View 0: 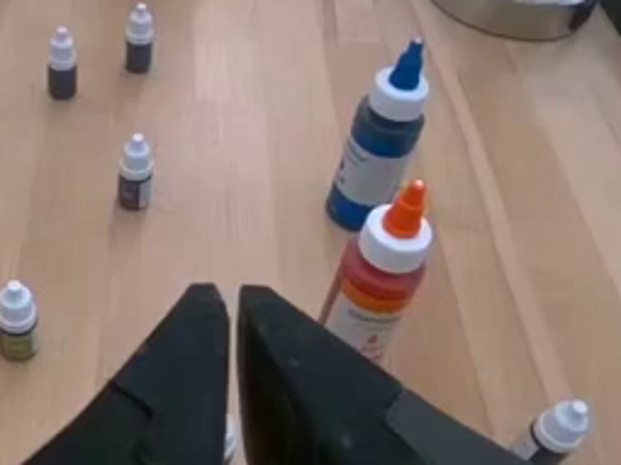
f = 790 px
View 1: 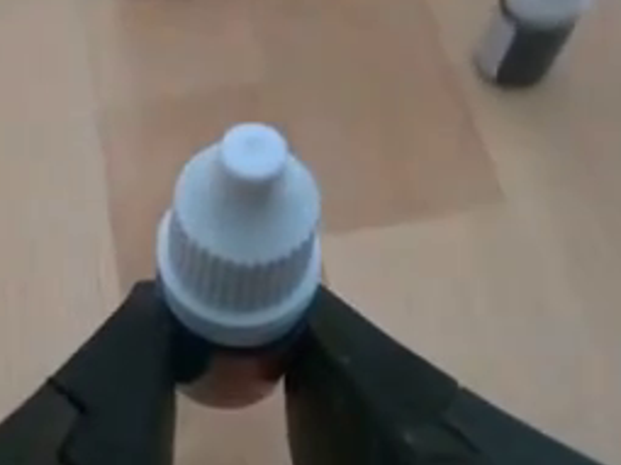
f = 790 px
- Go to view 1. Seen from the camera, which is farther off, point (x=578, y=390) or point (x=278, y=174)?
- point (x=578, y=390)
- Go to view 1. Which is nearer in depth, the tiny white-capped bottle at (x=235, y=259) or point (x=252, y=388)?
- the tiny white-capped bottle at (x=235, y=259)
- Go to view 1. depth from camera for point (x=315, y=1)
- roughly 9.0 in
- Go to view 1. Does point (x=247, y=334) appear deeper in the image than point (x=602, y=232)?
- no
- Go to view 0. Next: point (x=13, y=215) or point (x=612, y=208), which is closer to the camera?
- point (x=13, y=215)
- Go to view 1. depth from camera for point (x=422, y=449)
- roughly 2.7 in
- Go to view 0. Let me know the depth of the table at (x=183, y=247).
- roughly 17.1 in
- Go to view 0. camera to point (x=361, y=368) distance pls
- roughly 3.3 in
